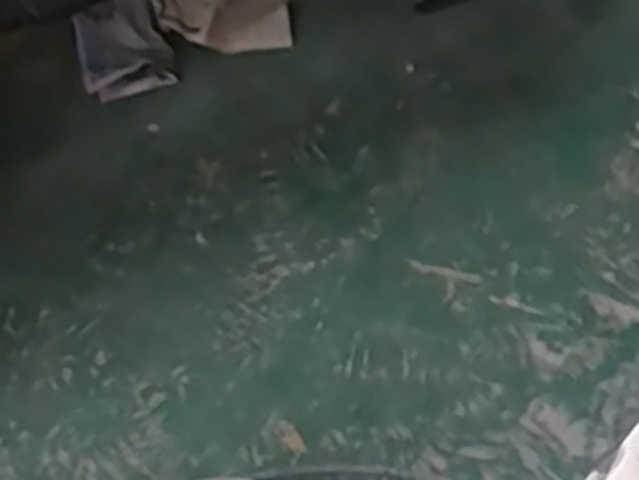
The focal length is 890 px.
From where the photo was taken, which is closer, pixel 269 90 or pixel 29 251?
pixel 29 251

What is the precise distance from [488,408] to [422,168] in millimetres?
471

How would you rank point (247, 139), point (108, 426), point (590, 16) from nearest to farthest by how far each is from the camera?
point (108, 426) < point (247, 139) < point (590, 16)

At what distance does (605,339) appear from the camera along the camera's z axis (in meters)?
1.516

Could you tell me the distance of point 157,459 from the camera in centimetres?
137.4

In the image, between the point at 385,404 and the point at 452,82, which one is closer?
the point at 385,404

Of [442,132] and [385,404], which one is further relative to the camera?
[442,132]

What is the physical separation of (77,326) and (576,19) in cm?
119.2

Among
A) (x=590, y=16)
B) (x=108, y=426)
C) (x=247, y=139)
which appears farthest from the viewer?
(x=590, y=16)

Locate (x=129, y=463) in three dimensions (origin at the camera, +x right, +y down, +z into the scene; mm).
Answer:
(-297, 349, 1367)

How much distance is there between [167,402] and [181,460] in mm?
97

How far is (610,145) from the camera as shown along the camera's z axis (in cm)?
171.8

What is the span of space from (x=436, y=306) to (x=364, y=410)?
22.5 centimetres

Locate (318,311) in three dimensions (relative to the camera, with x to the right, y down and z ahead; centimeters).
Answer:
(-0.4, 12.3, 152.1)

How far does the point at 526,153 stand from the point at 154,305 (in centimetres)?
74.3

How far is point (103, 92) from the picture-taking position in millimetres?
1780

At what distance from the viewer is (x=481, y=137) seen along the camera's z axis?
67.64 inches

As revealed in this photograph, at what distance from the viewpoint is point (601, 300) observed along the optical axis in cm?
156.5

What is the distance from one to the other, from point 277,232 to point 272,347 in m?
0.212

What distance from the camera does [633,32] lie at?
1923mm

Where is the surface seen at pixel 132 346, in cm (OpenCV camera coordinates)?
(-31.4, 17.8, 146.8)

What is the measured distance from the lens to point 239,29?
181.5 cm

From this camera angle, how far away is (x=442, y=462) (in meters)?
1.389
